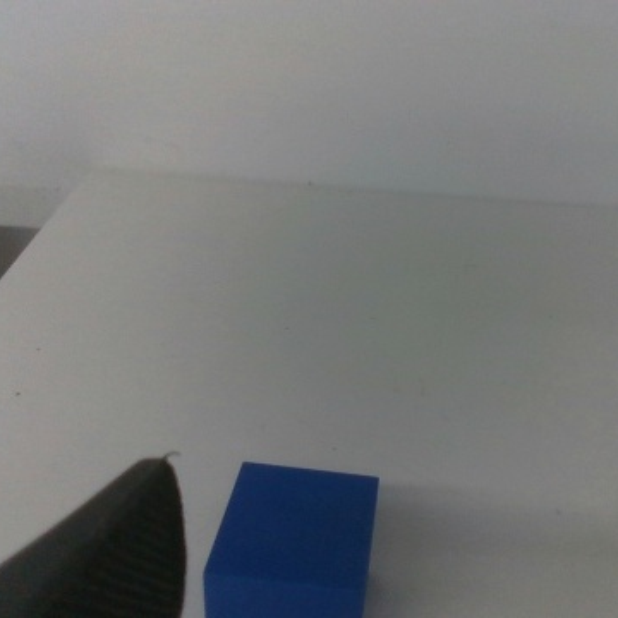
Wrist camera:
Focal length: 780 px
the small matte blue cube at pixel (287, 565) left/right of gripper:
left
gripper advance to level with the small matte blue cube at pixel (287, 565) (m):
0.10
